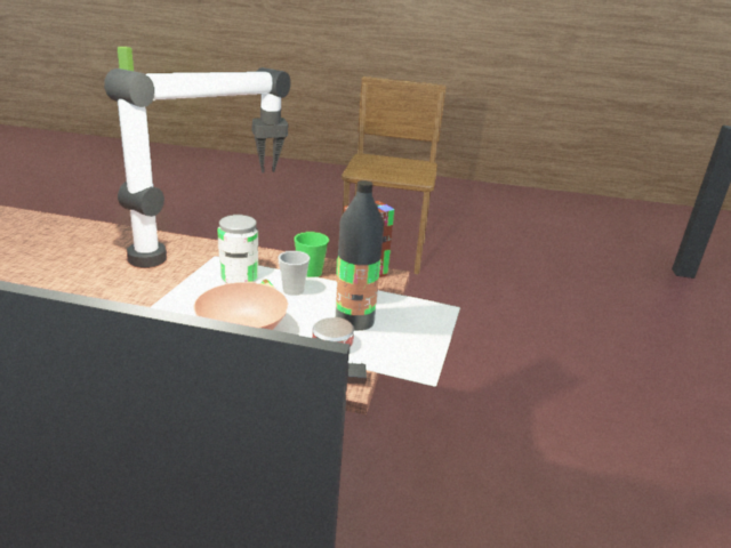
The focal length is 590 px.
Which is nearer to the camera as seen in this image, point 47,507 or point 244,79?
point 47,507

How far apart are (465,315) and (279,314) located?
154.0cm

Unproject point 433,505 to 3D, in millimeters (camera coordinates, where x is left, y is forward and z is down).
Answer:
(-193, 1683, 655)

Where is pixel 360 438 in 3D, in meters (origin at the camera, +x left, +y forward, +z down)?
(0.016, 1.897, 0.527)

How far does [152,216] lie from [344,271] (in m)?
0.51

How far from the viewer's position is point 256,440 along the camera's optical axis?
2.492ft

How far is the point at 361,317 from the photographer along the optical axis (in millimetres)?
1233

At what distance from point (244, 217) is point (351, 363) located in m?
0.47

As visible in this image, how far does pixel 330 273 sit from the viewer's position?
1475mm

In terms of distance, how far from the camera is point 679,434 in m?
2.03

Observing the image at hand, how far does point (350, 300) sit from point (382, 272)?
0.27 meters

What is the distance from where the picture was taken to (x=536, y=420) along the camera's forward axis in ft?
6.69

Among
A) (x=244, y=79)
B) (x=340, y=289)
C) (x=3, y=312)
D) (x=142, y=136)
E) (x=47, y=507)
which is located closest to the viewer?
(x=3, y=312)

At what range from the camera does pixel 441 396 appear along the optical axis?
6.945ft

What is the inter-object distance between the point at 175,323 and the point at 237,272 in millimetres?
664

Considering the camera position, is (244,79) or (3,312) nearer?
(3,312)

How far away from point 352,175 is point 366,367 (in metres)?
1.81

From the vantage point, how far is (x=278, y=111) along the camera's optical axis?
1663 mm

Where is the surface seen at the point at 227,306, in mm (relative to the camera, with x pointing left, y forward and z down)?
(292, 1261, 69)

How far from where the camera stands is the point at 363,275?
1187mm

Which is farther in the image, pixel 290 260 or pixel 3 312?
pixel 290 260

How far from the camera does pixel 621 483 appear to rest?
1.81 metres

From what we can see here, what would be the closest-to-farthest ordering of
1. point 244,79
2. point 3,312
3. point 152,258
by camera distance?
point 3,312 < point 152,258 < point 244,79
